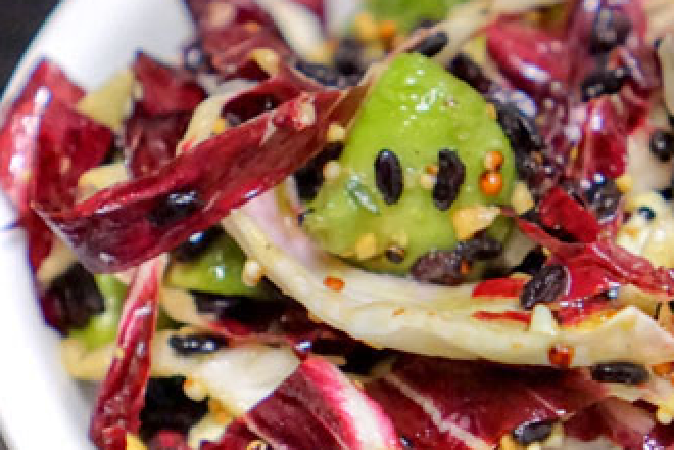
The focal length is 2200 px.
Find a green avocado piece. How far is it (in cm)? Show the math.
Location: (415, 148)
Edges: (346, 258), (468, 86)
Apparent size = sqrt((468 - 346)^2 + (258 - 86)^2) = 211 px
Physical size ≈ 2.7 cm
Distance from the camera = focal length * physical size / apparent size = 2200 * 2.7 / 211 = 28.2 cm
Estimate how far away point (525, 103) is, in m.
0.30
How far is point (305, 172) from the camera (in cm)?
28.5
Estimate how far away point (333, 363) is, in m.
0.28
